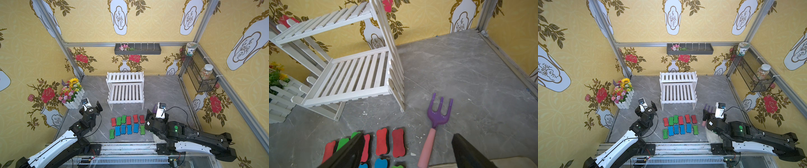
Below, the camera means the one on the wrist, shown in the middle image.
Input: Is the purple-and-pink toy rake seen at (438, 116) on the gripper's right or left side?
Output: right
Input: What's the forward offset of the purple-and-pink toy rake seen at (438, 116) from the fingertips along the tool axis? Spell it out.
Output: seventeen centimetres
